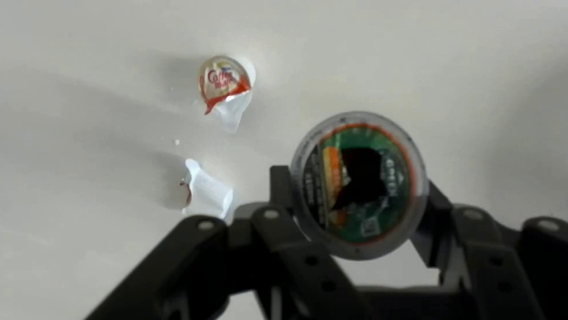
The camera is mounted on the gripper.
Q: distance between the upright creamer at x=224, y=83 and the tipped creamer at x=209, y=196 in centimetres? -> 8.6 cm.
i need the depth for the upright creamer at x=224, y=83
Give it in centimetres. -> 25.2 cm.
Which lies at a shorter distance from the camera: the tipped creamer at x=209, y=196 or the counter at x=8, y=281? -> The tipped creamer.
Does the pod at x=360, y=186 lie farther from the camera than the spot at x=145, y=156? -> No.
the spot at x=48, y=117 vs the spot at x=541, y=131, which is further away -> The spot at x=48, y=117.
